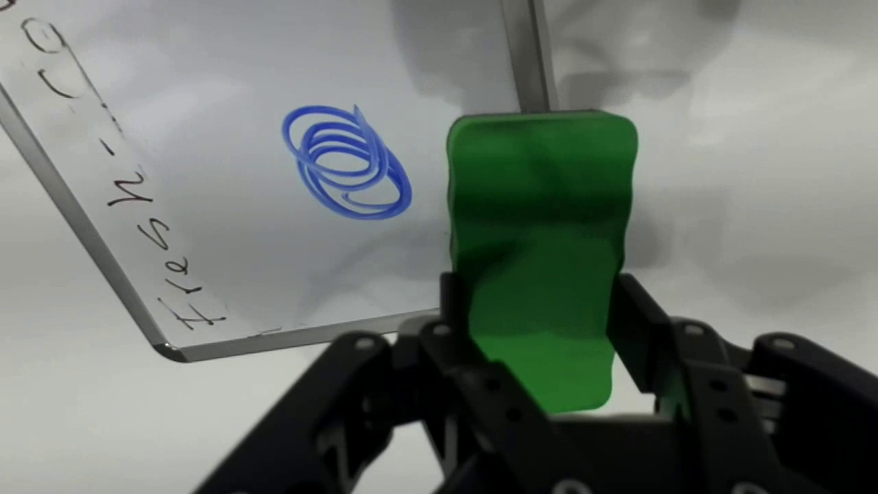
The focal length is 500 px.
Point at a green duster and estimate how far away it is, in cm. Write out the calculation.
Pixel: (542, 179)
Endpoints: (453, 265), (623, 261)
Span in pixels = sqrt((623 - 453)^2 + (265 - 261)^2) = 170 px
Real span: about 5.4 cm
Distance from the camera = focal length * real span / span in pixels = 500 * 5.4 / 170 = 15.9 cm
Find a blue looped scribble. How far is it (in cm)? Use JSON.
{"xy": [376, 160], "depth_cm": 26.4}
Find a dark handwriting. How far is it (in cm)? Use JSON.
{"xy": [130, 198], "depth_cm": 28.8}
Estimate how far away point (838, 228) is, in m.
0.261
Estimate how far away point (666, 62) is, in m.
0.229
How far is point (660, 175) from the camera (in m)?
0.256
